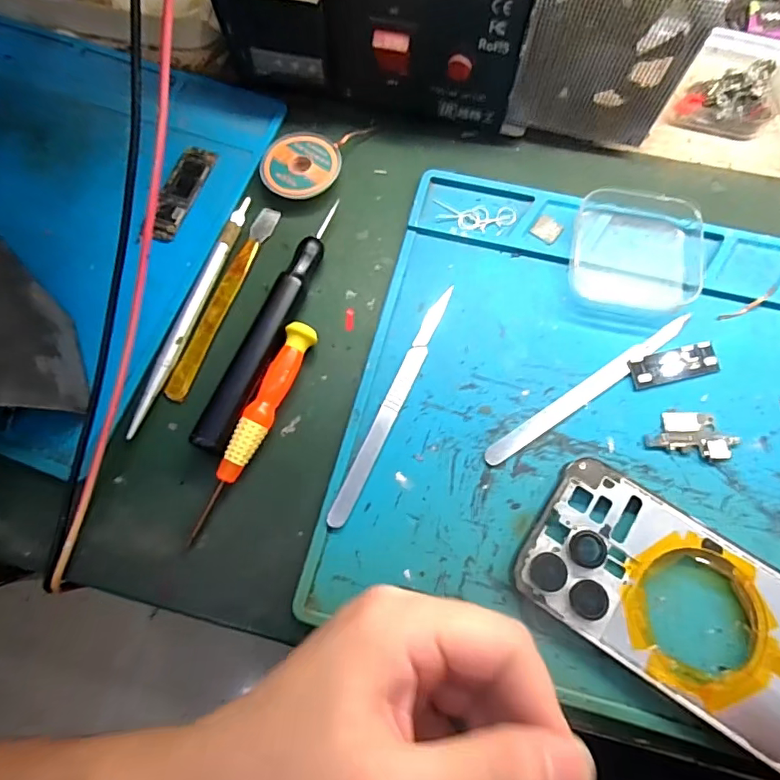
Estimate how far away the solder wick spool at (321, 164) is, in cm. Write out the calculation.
Opposite edges: (261, 182), (375, 129)
True size parallel to the image plane: about 7.2 cm
Apparent size = sqrt((375 - 261)^2 + (182 - 129)^2) = 126 px
Focal length: about 490 px
Depth = focal length * true size / apparent size = 490 * 7.2 / 126 = 28.0 cm
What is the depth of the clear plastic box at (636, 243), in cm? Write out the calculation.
Opposite edges: (570, 251), (704, 251)
True size parallel to the image plane: about 7.0 cm
Apparent size = 704 - 570 = 134 px
Depth = focal length * true size / apparent size = 490 * 7.0 / 134 = 25.6 cm
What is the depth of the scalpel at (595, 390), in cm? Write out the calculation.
Opposite edges: (485, 463), (689, 319)
True size parallel to the image plane: about 12.3 cm
Apparent size = sqrt((689 - 485)^2 + (463 - 319)^2) = 250 px
Depth = focal length * true size / apparent size = 490 * 12.3 / 250 = 24.1 cm
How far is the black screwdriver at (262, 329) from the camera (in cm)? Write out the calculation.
Opposite edges: (337, 200), (204, 451)
True size parallel to the image plane: about 14.6 cm
Apparent size = sqrt((337 - 204)^2 + (451 - 200)^2) = 284 px
Depth = focal length * true size / apparent size = 490 * 14.6 / 284 = 25.2 cm
